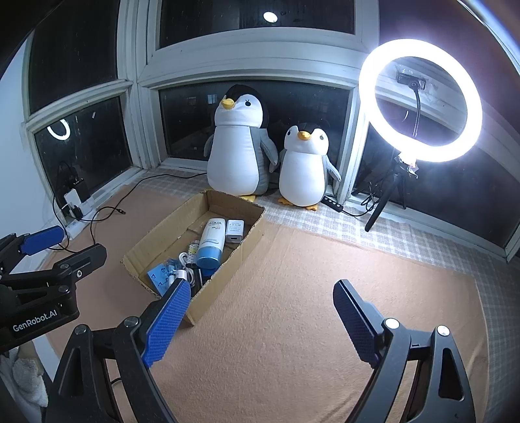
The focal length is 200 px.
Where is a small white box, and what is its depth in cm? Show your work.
Position in the image: (235, 226)
Edge pixels: (233, 243), (235, 219)
Apparent span = √((235 − 233)² + (243 − 219)²) = 24 px
Real span ≈ 5.1 cm
Distance from the camera = focal length × real span ÷ apparent span = 200 × 5.1 ÷ 24 = 42.5 cm
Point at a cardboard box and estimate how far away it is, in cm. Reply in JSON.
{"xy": [170, 238], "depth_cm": 40.2}
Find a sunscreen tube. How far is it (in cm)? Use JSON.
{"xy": [214, 235], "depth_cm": 37.4}
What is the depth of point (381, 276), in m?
0.36
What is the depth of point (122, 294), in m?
0.30
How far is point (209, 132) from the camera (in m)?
0.61
